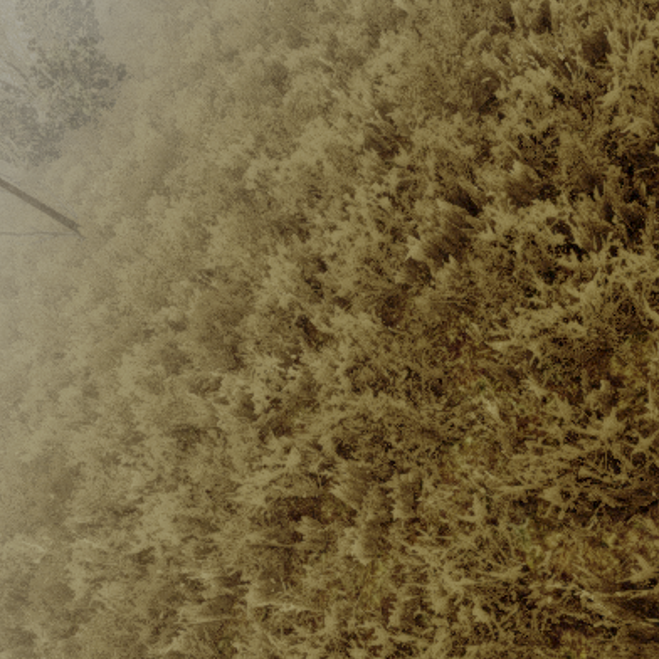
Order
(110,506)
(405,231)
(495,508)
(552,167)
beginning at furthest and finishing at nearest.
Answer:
(110,506) → (405,231) → (552,167) → (495,508)

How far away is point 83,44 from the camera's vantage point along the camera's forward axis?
12.6 metres

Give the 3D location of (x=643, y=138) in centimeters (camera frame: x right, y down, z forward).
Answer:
(186, -113, 312)

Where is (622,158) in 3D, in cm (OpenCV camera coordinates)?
(190, -110, 341)

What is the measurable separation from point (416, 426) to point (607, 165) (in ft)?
6.36

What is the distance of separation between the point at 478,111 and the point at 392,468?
3.12 metres

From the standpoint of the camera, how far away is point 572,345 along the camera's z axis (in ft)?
9.40

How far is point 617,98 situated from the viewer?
3.08 metres

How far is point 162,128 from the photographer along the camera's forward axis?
940cm

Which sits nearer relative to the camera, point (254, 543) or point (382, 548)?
point (382, 548)

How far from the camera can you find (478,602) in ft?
7.86

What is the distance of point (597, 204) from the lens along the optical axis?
325 cm

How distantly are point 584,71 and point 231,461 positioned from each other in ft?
12.8

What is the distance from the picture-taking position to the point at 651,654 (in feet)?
7.15

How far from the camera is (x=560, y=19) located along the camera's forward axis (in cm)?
402

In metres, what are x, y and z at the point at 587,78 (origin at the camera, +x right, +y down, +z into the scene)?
(1.93, -1.88, 3.95)

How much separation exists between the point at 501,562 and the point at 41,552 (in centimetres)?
494

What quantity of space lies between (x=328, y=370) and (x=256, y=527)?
1225mm

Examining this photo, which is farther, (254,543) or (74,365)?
(74,365)

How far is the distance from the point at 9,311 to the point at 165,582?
8.88m

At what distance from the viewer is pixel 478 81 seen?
449 cm

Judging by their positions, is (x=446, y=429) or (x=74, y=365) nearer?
(x=446, y=429)

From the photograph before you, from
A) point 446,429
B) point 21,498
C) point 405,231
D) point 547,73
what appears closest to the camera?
point 446,429
